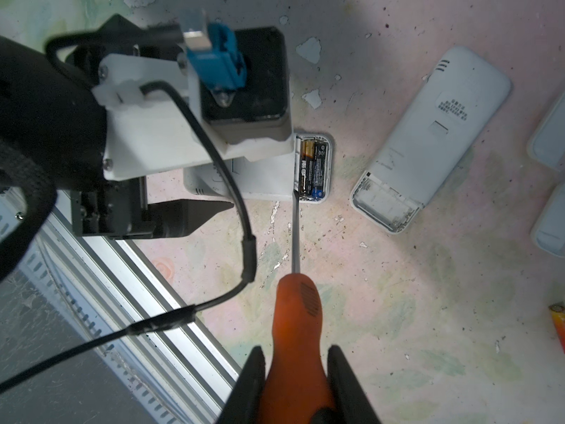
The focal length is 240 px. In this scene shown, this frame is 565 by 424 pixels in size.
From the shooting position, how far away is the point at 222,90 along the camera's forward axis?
0.09 m

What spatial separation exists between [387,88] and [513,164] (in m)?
0.12

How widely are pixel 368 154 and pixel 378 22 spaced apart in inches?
3.77

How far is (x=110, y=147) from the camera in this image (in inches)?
4.50

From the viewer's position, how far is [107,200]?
0.413 ft

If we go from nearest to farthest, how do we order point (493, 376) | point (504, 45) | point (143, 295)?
1. point (504, 45)
2. point (493, 376)
3. point (143, 295)

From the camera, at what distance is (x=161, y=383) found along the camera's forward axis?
0.918 feet

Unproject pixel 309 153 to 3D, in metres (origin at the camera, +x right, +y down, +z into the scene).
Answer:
(0.024, -0.046, 0.207)

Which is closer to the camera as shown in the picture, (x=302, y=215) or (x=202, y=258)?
(x=302, y=215)

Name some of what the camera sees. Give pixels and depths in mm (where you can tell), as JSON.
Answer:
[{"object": "metal rail", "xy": [132, 275], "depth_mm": 271}, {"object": "screwdriver", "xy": [297, 312]}]

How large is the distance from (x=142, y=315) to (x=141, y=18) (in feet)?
0.92

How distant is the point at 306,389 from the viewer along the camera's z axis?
68 millimetres

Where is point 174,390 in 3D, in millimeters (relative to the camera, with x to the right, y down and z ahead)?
(-127, 197, 278)

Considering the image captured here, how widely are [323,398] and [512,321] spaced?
0.784 ft

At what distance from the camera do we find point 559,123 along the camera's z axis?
6.93 inches

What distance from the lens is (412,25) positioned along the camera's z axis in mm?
188

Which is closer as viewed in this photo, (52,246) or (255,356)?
(255,356)

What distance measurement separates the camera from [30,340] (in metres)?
0.31
